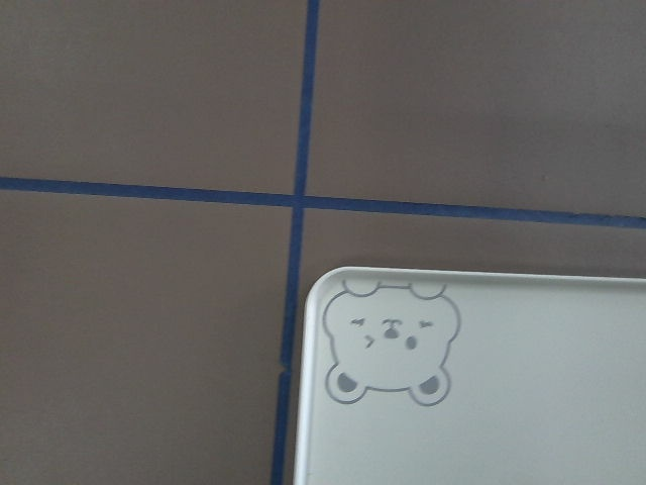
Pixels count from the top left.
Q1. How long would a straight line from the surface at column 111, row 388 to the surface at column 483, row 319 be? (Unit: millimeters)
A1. 307 millimeters

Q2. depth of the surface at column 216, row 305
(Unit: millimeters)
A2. 381 millimeters

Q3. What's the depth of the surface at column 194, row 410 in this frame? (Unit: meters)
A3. 0.376 meters

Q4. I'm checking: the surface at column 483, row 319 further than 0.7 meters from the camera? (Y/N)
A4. N

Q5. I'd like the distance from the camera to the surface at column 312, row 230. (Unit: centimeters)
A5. 38.7 centimeters

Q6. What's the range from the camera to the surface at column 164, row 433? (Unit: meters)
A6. 0.374 meters

